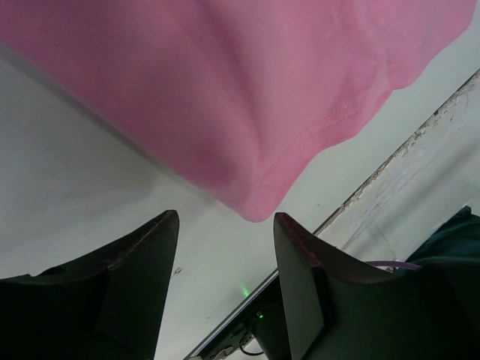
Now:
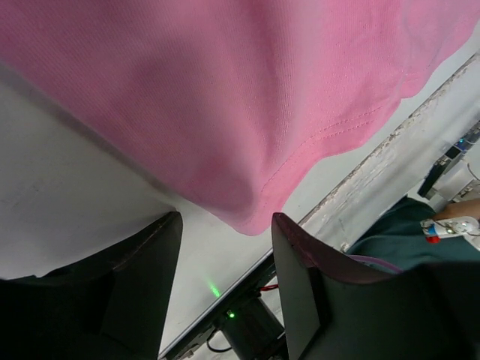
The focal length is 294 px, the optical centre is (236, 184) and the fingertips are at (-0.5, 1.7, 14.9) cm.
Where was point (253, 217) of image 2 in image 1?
[256, 205]
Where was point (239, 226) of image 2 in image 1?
[244, 212]
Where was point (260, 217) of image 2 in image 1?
[262, 204]
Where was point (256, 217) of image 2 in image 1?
[258, 204]
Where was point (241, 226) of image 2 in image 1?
[246, 212]
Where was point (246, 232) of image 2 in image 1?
[251, 218]
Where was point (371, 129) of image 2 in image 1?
[361, 118]
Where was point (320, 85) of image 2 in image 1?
[299, 80]
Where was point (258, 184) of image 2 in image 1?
[257, 173]
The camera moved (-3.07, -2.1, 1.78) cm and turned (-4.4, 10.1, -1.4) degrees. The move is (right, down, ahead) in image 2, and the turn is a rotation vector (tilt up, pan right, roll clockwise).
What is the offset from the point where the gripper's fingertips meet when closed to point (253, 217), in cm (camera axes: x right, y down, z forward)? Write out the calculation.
In image 1: (256, 205)
Lens distortion: small
Corrected for the turn = (256, 205) rotated by (4.4, -10.1, 1.4) degrees = (204, 182)
Shift in x = 204 - 253 = -49 px
Pixels from centre = 204 - 236 = -32 px
Depth = (focal length * move right - pixels from centre * move ahead) / shift = (294 * (-3.07) - (-32) * 1.78) / (-49) = (-902.58 - (-56.96)) / (-49) = -845.62 / (-49) = 17.3 cm
Right of the camera = (x - centre x) * depth / focal length = (253 - 236) * 17.3 / 294 = 1.0 cm
Down from the camera = (y - centre y) * depth / focal length = (217 - 184) * 17.3 / 294 = 1.9 cm
Offset = (right, down, depth) - fingertips = (1.0, 1.9, 17.3) - (-0.5, 1.7, 14.9) = (1.5, 0.2, 2.4) cm
Would the fingertips close on that exact spot? no
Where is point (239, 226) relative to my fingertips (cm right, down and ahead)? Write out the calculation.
In image 1: (244, 212)
Lens distortion: small
Corrected for the turn = (244, 212) rotated by (4.4, -10.1, 1.4) degrees = (191, 189)
Shift in x = 191 - 239 = -48 px
Pixels from centre = 191 - 236 = -45 px
Depth = (focal length * move right - pixels from centre * move ahead) / shift = (294 * (-3.07) - (-45) * 1.78) / (-48) = (-902.58 - (-80.1)) / (-48) = -822.48 / (-48) = 17.1 cm
Right of the camera = (x - centre x) * depth / focal length = (239 - 236) * 17.1 / 294 = 0.2 cm
Down from the camera = (y - centre y) * depth / focal length = (226 - 184) * 17.1 / 294 = 2.4 cm
Offset = (right, down, depth) - fingertips = (0.2, 2.4, 17.1) - (-0.5, 1.7, 14.9) = (0.7, 0.7, 2.2) cm
Would the fingertips close on that exact spot? no
